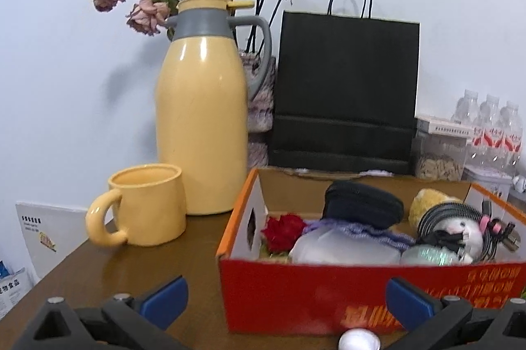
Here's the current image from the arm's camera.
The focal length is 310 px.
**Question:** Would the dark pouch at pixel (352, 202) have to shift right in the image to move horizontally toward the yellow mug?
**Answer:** No.

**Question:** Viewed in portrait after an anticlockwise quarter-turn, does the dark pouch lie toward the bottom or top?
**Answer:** Top.

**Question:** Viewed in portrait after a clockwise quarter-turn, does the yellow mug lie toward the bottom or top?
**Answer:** Top.

